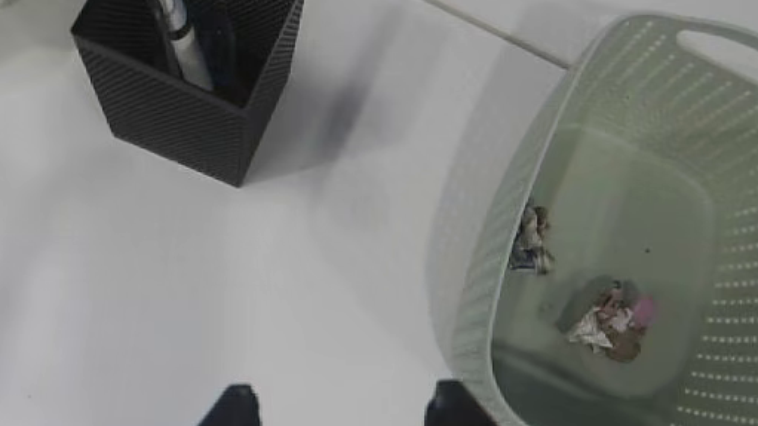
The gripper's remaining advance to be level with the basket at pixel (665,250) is 27.1 cm.
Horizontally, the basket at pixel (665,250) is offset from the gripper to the right.
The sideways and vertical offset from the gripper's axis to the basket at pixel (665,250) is 18.8 cm right and 9.7 cm down.
